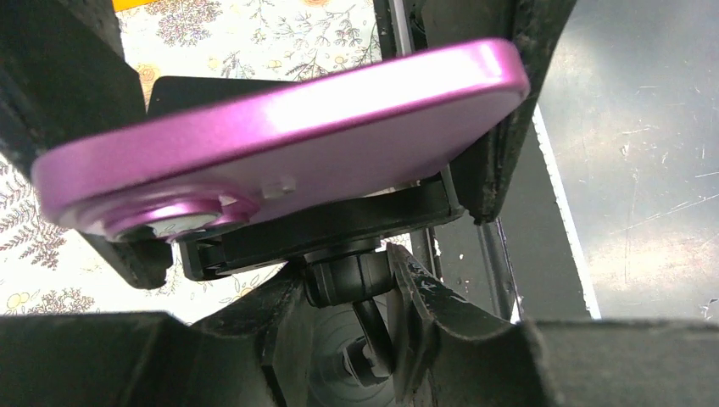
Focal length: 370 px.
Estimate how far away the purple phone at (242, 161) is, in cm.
4.8
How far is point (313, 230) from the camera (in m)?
0.10
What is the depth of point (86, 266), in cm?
29.9
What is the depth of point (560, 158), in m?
0.35
